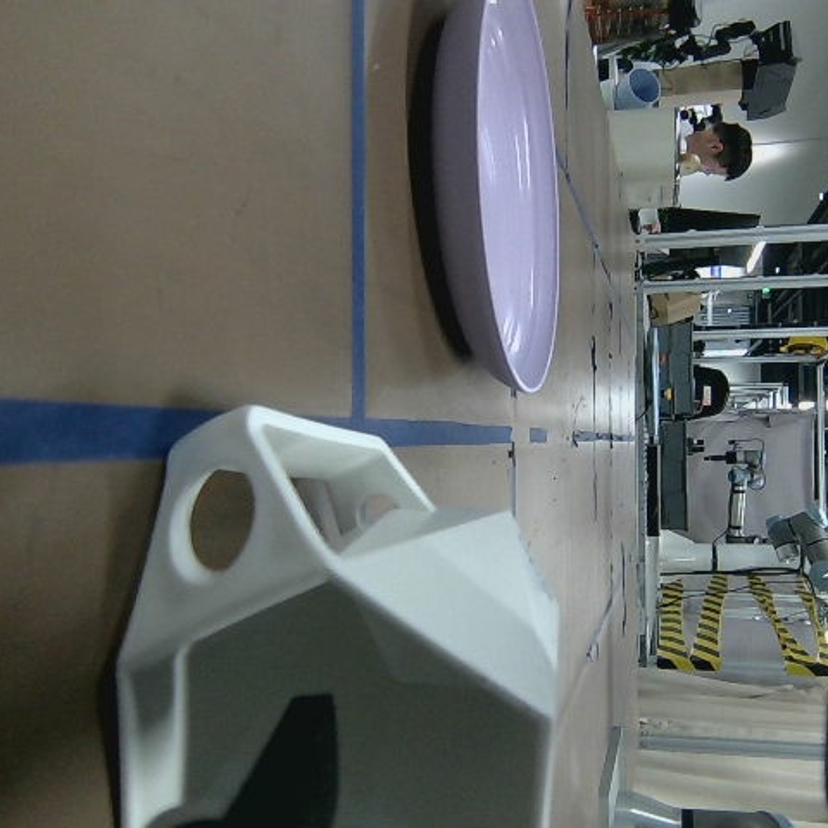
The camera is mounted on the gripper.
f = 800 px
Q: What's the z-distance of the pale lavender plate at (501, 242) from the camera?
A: 426 millimeters
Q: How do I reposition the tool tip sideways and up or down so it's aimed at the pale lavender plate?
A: left by 24 millimeters; up by 122 millimeters
